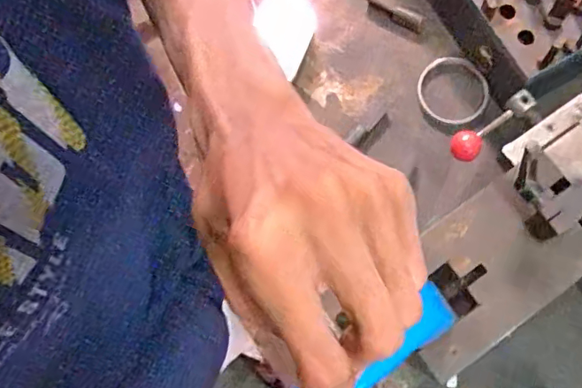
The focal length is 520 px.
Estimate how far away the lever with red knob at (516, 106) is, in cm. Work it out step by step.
Edge pixels: (453, 156), (527, 90)
Actual size ≈ 9.5 cm
Apparent size = √((527 - 453)² + (156 - 90)²) = 99 px
Depth = focal length · actual size / apparent size = 520 · 9.5 / 99 = 49.9 cm
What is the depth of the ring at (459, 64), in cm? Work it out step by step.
Edge pixels: (416, 91), (489, 91)
Actual size ≈ 8.7 cm
Apparent size = 489 - 416 = 73 px
Depth = focal length · actual size / apparent size = 520 · 8.7 / 73 = 62.0 cm
